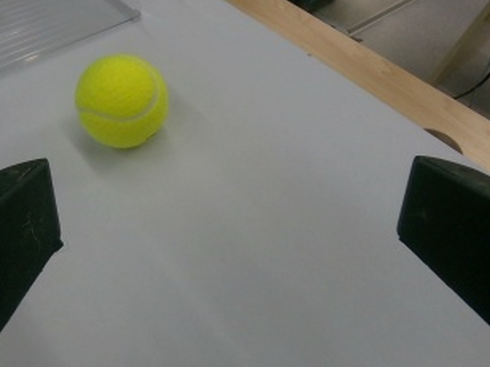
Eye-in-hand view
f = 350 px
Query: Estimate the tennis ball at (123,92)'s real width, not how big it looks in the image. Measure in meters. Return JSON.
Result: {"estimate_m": 0.063}
